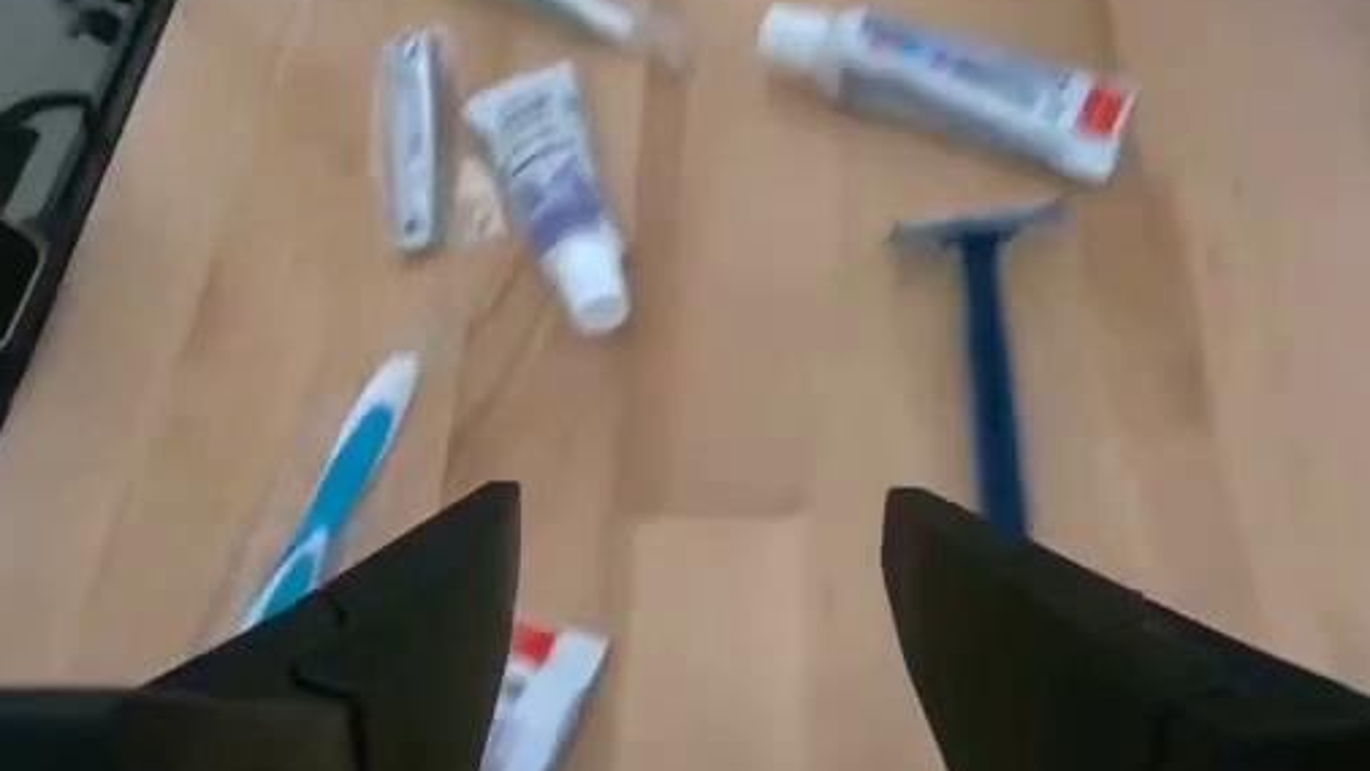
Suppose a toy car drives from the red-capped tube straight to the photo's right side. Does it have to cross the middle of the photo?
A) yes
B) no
B

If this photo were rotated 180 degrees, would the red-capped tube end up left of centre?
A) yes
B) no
A

